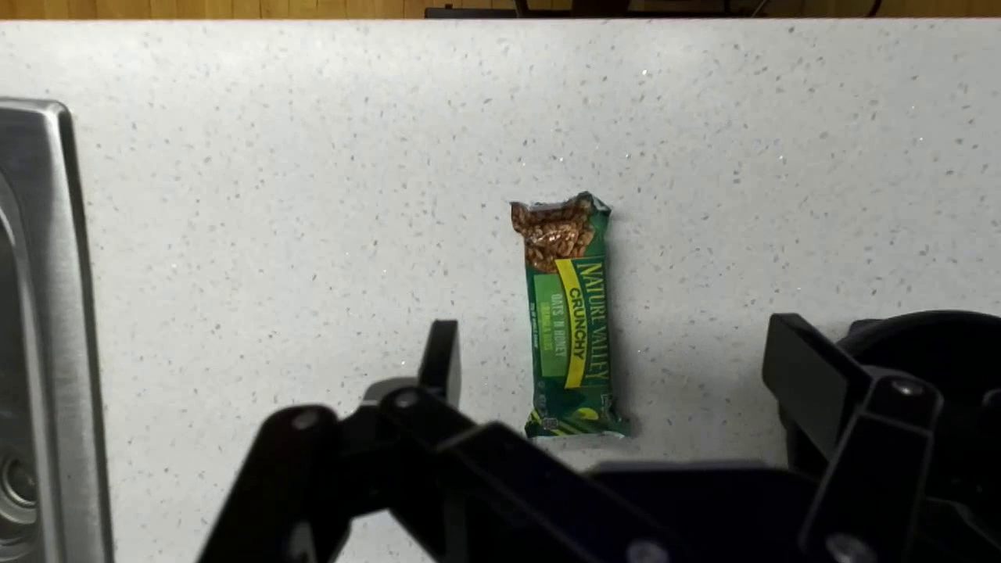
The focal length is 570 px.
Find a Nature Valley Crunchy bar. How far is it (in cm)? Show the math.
Pixel: (561, 227)
Opposite edges: (561, 203), (577, 433)
Size in the image = sqrt((577 - 561)^2 + (433 - 203)^2) = 231 px
Real size: about 12.0 cm
Distance = focal length * real size / size in the image = 570 * 12.0 / 231 = 29.6 cm
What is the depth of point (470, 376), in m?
0.317
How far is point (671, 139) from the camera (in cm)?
29.4
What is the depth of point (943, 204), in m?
0.288
